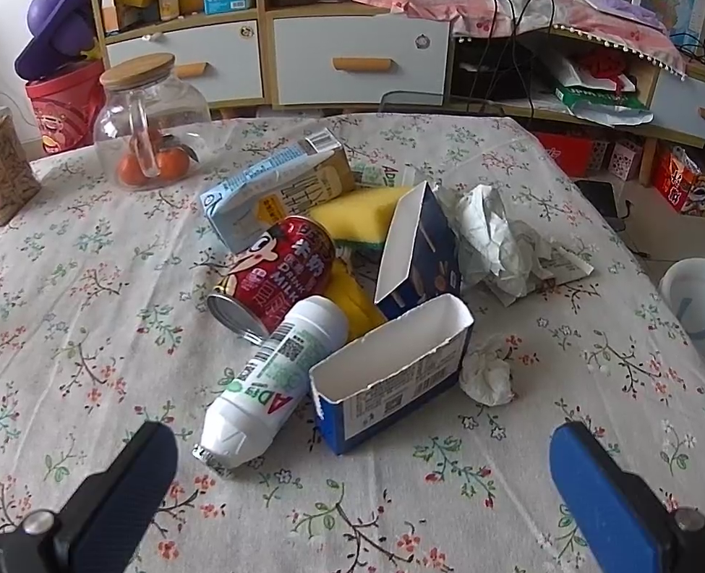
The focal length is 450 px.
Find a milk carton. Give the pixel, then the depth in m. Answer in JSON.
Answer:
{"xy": [276, 186], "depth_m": 0.335}

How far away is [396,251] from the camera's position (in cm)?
26.2

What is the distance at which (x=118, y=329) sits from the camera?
0.955ft

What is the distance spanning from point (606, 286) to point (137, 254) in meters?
0.40

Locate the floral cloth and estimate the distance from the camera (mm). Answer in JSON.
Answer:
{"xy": [305, 533], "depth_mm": 196}

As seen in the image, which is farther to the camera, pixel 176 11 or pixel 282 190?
pixel 176 11

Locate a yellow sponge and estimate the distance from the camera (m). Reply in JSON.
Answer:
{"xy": [364, 212], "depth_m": 0.300}

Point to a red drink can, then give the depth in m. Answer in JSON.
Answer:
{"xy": [274, 274], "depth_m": 0.269}

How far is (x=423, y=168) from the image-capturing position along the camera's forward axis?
45.9 cm

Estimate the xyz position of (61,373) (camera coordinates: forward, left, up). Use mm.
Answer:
(261, 205, -59)

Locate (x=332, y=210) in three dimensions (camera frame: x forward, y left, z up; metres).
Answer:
(0.336, 0.016, 0.058)

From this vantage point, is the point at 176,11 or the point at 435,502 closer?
the point at 435,502

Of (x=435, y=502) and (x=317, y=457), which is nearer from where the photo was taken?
(x=435, y=502)

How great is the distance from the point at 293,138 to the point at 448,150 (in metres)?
0.18

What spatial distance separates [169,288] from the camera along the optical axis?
1.056ft

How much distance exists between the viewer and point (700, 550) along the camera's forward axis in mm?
49

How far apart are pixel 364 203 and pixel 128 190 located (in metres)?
0.28

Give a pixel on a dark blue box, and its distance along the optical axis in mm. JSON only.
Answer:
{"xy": [419, 255], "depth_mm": 261}

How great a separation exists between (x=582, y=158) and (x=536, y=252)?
3.084 feet

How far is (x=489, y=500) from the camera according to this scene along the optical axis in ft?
0.68

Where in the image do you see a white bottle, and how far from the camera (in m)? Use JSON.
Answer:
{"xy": [276, 374], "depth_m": 0.226}

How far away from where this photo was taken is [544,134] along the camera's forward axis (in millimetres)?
1019

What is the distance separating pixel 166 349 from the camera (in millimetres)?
278
